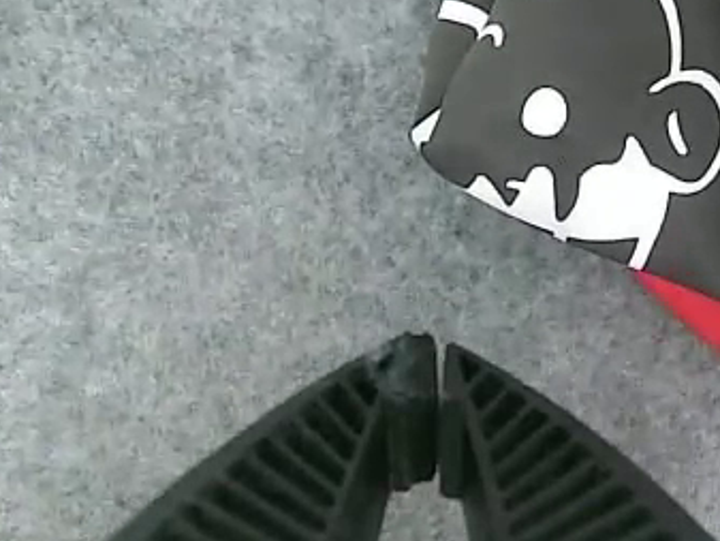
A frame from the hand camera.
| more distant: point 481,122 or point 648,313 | point 648,313 |
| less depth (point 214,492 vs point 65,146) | point 214,492 |
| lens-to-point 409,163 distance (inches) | 10 |
